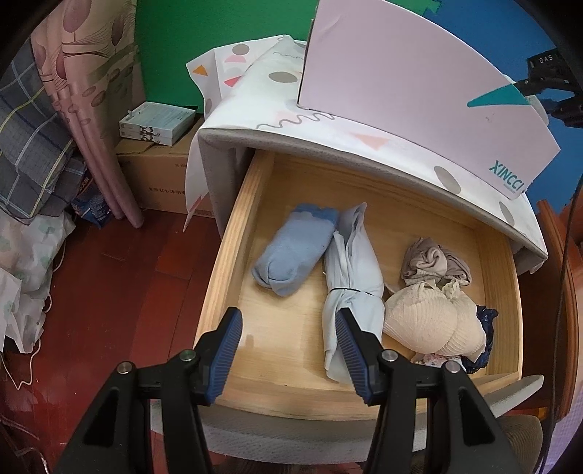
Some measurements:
the grey sock span across: 0.05 meters
